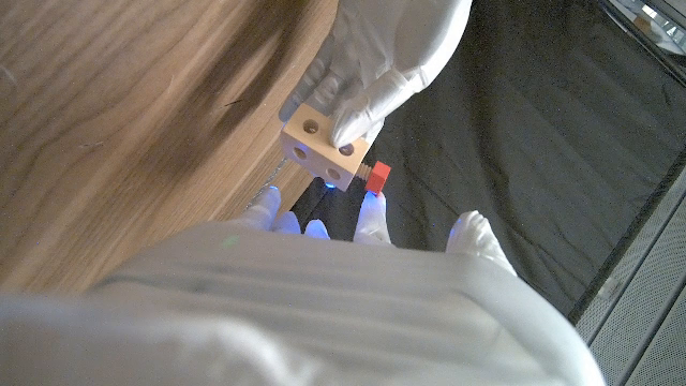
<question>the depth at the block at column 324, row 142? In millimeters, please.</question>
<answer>186mm</answer>
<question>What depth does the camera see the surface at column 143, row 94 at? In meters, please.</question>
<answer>0.166m</answer>
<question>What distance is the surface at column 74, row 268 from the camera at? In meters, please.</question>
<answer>0.207m</answer>
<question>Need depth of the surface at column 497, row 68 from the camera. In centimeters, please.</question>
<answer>73.0cm</answer>
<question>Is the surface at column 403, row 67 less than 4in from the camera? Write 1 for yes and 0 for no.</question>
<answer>0</answer>
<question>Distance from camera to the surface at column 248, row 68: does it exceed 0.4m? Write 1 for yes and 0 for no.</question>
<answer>0</answer>
